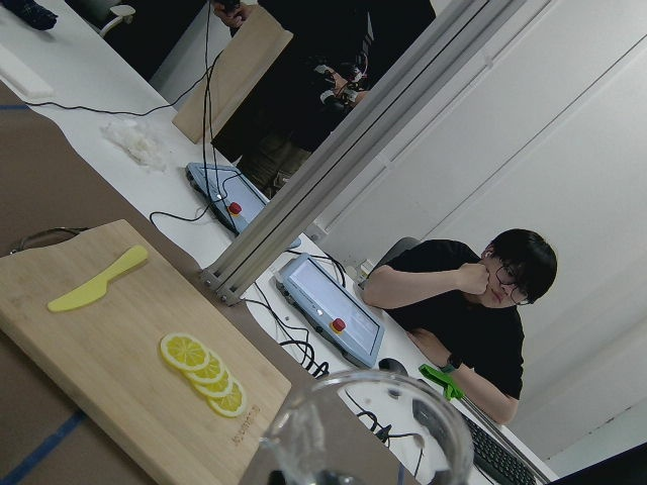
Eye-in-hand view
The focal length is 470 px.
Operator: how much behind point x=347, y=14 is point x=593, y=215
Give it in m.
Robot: 1.24 meters
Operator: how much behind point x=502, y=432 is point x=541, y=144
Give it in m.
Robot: 0.97 meters
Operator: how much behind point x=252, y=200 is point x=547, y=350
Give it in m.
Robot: 1.30 meters
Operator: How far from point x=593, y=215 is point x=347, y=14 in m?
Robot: 1.86 meters
